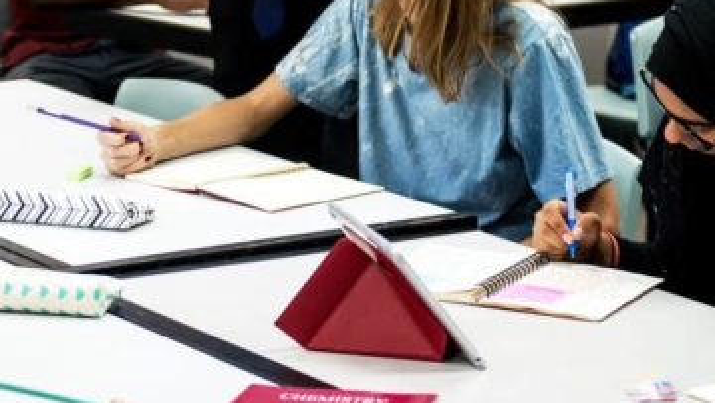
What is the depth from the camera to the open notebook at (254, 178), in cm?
320.1
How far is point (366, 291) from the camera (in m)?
2.418
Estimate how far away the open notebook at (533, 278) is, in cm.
268.0
